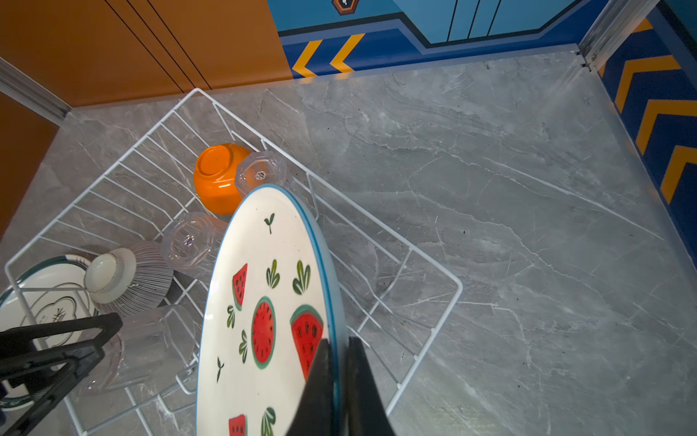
### How far away from the viewer does the surface at (344, 161) sit?
[a] 43.0 centimetres
[b] 75.0 centimetres
[c] 228.8 centimetres
[d] 131.0 centimetres
a

### Need depth of the surface at (473, 181) from the camera.
[a] 11.8 centimetres
[b] 21.2 centimetres
[c] 6.5 centimetres
[d] 38.2 centimetres
d

### If you measured from the camera, would the surface at (516, 222) or the surface at (287, 390) be closer?
[a] the surface at (516, 222)
[b] the surface at (287, 390)
b

### Estimate the camera's range to the surface at (414, 327).
[a] 6.9 centimetres
[b] 32.1 centimetres
[c] 69.0 centimetres
[d] 14.9 centimetres
b

### Does the surface at (516, 318) or the surface at (215, 47) sit farther from the camera?
[a] the surface at (215, 47)
[b] the surface at (516, 318)
a

### how far between the surface at (516, 318) and the surface at (287, 390)
[a] 15.2 centimetres
[b] 30.6 centimetres
[c] 7.6 centimetres
b

### Distance from the surface at (344, 161) to the surface at (215, 47)?
[a] 23.1 centimetres
[b] 52.4 centimetres
[c] 34.8 centimetres
[d] 15.3 centimetres
c

